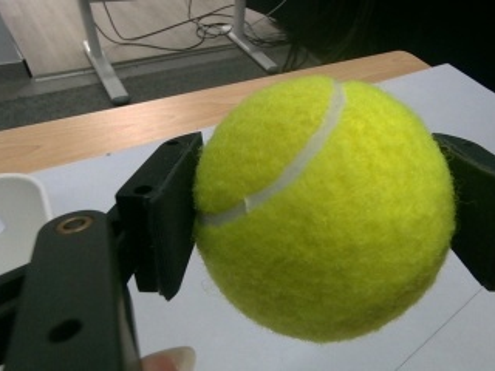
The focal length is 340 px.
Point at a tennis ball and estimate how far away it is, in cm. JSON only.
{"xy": [324, 186], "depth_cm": 7.1}
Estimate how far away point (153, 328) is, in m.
0.231
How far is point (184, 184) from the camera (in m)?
0.090
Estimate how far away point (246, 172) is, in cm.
7.8
